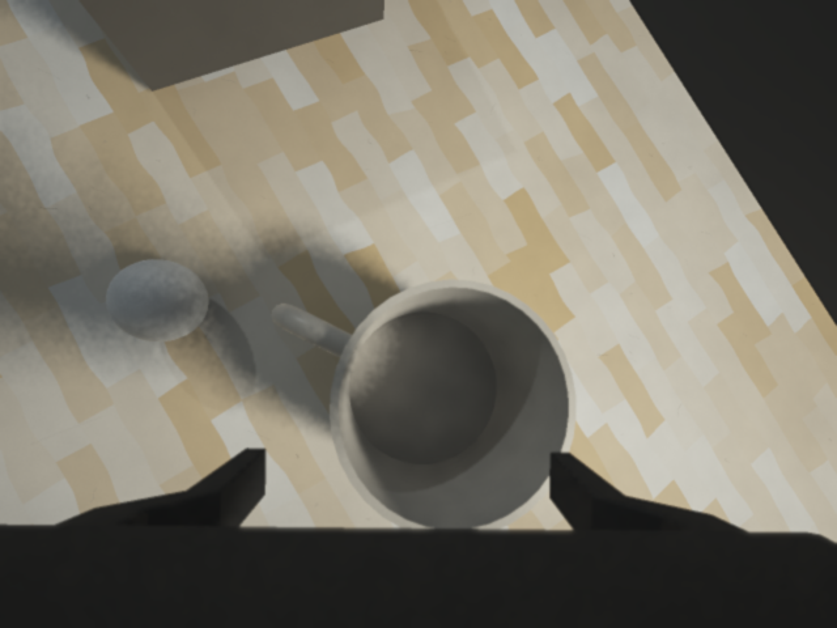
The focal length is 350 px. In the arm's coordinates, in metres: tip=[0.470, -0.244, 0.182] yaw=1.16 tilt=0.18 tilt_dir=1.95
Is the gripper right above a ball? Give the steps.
Ball: at (157, 300)
Spot straight below the gripper: (389, 421)
Error right in the picture ≈ -0.106 m
Error up in the picture ≈ 0.058 m
Picture right, in the arm's axes = (cos(yaw), sin(yaw)) = (cos(1.16), sin(1.16)) = (0.399, 0.917)
Picture up, in the arm's axes = (-sin(yaw), cos(yaw)) = (-0.917, 0.399)
Move = error right * picture right + error up * picture up = -0.106 * (0.399, 0.917) + 0.058 * (-0.917, 0.399) = (-0.095, -0.074) m
Target = tip + move = (0.470, -0.244) + (-0.095, -0.074) = (0.375, -0.318) m
Distance to move = sqrt((-0.095)^2 + (-0.074)^2) = 0.120 m
Lined up (within 0.02 m)? 0.120 >= 0.02, so no
